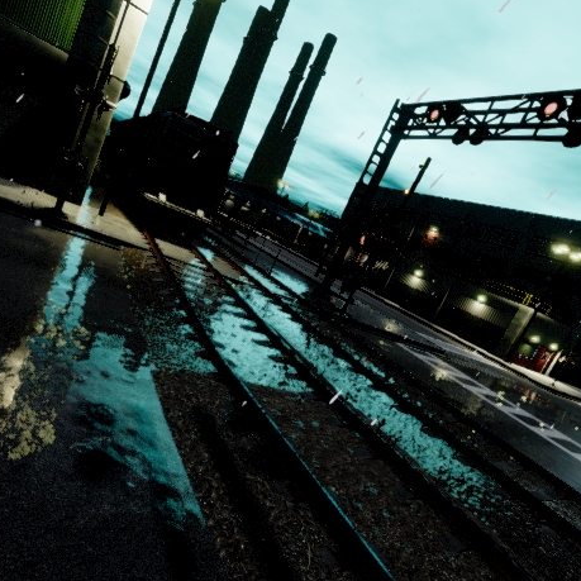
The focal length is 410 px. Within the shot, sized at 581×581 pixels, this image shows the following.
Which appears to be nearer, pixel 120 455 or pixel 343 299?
pixel 120 455

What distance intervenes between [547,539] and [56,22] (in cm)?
1898

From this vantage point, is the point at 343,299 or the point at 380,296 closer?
the point at 343,299

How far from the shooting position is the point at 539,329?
3666cm

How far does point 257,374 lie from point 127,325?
2.49 metres

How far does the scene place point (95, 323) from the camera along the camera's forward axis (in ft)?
21.5

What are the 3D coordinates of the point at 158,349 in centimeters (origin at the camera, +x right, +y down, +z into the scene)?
(-220, 100, 662)

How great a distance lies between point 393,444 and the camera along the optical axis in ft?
23.5

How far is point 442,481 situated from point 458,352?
76.2ft

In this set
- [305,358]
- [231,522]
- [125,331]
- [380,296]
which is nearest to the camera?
[231,522]

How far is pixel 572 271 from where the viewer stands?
40805 mm

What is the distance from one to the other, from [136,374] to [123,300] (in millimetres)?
3116

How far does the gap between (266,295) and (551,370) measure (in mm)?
36408

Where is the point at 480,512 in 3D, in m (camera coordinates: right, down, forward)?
(2.79, 3.29, 6.09)

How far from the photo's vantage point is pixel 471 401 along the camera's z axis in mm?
13990

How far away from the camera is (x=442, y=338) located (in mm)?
32841

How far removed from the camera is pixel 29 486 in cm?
309

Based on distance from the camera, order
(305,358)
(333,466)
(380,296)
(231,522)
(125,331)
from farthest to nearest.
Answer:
1. (380,296)
2. (305,358)
3. (125,331)
4. (333,466)
5. (231,522)

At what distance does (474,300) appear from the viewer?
39.1m

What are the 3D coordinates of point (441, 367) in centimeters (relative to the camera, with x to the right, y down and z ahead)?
(662, 344, 1824)

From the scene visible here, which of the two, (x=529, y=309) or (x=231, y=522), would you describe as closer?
(x=231, y=522)

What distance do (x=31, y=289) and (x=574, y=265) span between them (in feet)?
153

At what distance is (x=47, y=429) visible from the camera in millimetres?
3766
